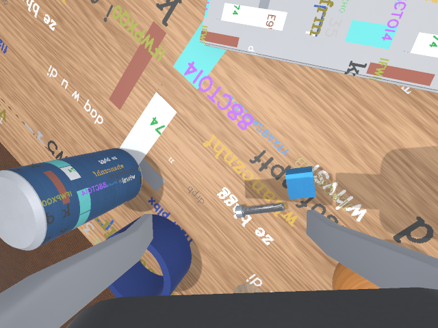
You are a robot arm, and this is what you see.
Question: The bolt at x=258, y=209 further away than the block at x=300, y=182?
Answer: Yes

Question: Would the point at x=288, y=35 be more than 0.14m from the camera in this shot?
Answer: Yes

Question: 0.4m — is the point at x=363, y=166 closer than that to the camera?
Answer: Yes

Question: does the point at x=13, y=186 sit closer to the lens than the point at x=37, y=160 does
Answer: Yes

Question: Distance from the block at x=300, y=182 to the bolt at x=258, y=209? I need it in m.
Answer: 0.053

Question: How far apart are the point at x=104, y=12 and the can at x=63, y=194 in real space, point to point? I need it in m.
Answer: 0.198

